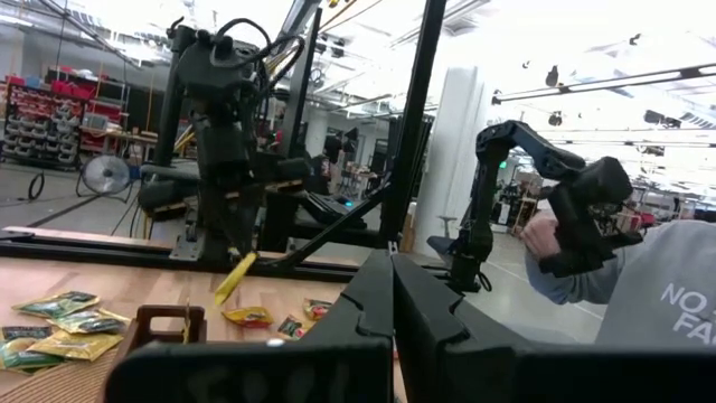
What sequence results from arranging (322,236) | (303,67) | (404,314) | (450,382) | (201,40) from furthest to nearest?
(303,67) > (322,236) > (201,40) > (404,314) > (450,382)

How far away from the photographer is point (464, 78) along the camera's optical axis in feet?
11.230

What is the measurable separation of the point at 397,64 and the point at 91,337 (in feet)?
15.369

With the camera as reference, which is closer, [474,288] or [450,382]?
[450,382]

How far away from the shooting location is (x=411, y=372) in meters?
0.079

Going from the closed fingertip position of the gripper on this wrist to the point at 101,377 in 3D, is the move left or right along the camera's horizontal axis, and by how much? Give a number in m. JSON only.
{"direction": "left", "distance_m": 0.277}

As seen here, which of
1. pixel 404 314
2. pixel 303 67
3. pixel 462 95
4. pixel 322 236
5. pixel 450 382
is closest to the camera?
pixel 450 382

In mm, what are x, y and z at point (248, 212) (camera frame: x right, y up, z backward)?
(-128, -9, -415)

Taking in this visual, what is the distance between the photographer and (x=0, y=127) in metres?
3.624

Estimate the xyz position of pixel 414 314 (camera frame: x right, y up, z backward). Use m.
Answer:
(0.011, -0.023, -0.075)

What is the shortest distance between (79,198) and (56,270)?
361.4cm

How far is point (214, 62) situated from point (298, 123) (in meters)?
0.790

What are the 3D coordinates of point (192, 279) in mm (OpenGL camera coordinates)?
(-305, -136, -655)

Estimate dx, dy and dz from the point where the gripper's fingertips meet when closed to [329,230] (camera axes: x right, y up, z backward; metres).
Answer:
(-0.078, -0.035, -0.667)

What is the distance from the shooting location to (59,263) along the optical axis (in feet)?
1.984

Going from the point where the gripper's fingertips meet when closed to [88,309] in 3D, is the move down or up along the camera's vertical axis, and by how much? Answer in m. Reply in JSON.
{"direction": "down", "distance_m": 0.124}

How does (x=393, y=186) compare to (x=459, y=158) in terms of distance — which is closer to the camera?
(x=393, y=186)

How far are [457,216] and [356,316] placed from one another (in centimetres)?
354.6

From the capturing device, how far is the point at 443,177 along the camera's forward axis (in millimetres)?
3472

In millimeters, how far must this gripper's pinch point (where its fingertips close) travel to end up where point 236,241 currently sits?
329

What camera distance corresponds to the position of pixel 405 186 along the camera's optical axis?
2.632 ft

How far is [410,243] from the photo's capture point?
3596 millimetres

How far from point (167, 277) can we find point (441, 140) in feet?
10.285

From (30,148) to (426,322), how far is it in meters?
5.276

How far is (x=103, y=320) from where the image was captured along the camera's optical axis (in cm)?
45.9

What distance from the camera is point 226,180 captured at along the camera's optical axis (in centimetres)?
39.8

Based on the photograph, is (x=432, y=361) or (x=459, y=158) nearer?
(x=432, y=361)
